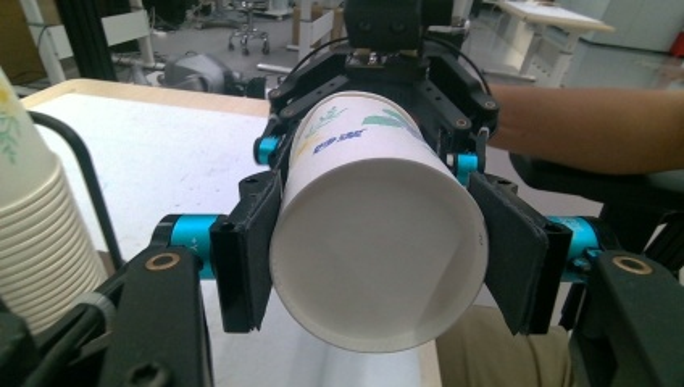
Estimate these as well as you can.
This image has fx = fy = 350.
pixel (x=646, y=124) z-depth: 30.7 centimeters
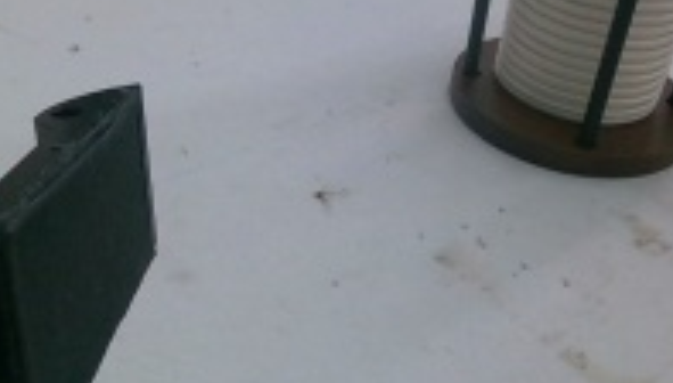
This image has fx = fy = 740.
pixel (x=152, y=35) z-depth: 36.0 centimeters
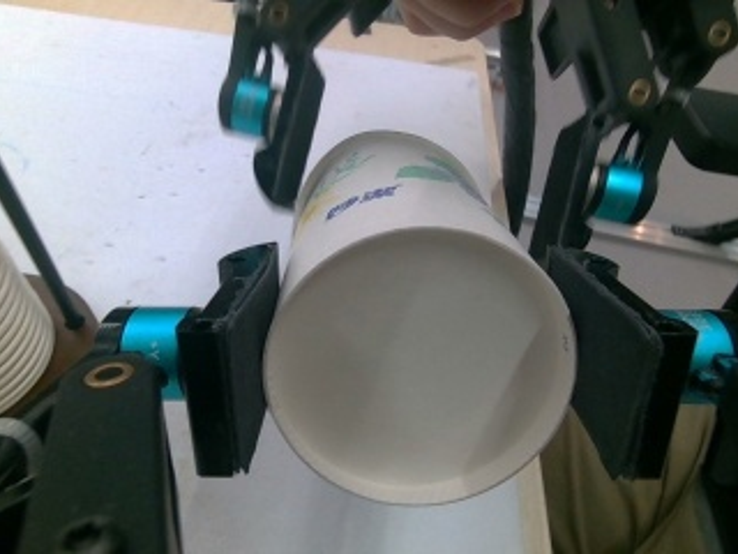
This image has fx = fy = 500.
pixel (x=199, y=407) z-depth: 7.8 centimeters
